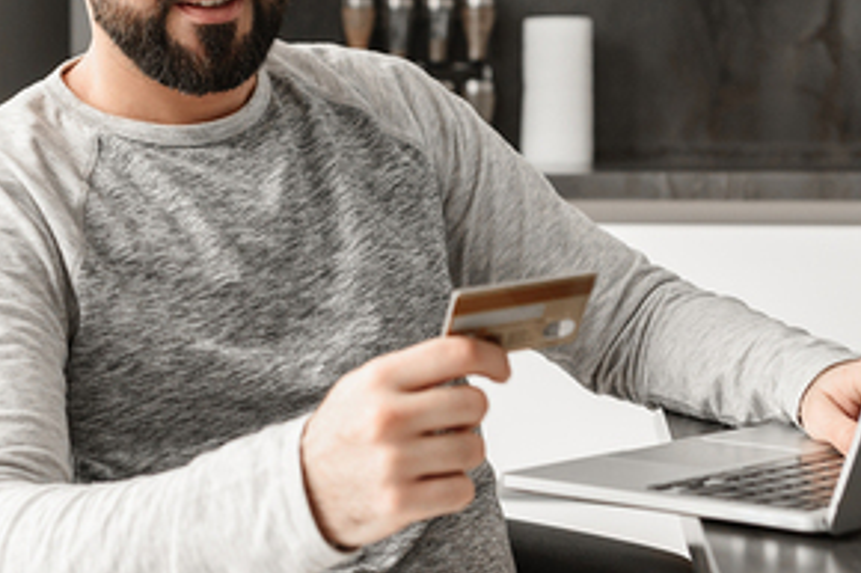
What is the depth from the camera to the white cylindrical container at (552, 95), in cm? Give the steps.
Opposite edges: (557, 15), (556, 174)
Real size across the view ≈ 27.4 cm
Size in the image = √((557 - 556)² + (174 - 15)²) = 159 px
Focal length ≈ 1670 px
Distance from the camera = focal length × real size / size in the image = 1670 × 27.4 / 159 = 287.8 cm
